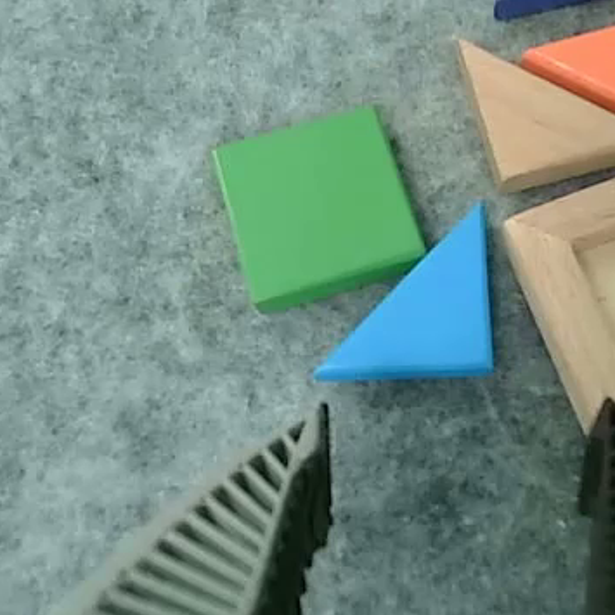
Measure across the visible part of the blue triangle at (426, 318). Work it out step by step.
True span ~ 2.1 cm
Edges: (395, 288), (484, 373)
Apparent span = sqrt((484 - 395)**2 + (373 - 288)**2) = 123 px
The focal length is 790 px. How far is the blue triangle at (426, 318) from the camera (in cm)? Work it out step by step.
Depth = focal length * true span / apparent span = 790 * 2.1 / 123 = 13.5 cm
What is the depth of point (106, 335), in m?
0.140
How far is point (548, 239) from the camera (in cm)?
14.4
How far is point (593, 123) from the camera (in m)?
0.152
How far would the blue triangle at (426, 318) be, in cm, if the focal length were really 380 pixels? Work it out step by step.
Depth = focal length * true span / apparent span = 380 * 2.1 / 123 = 6.5 cm
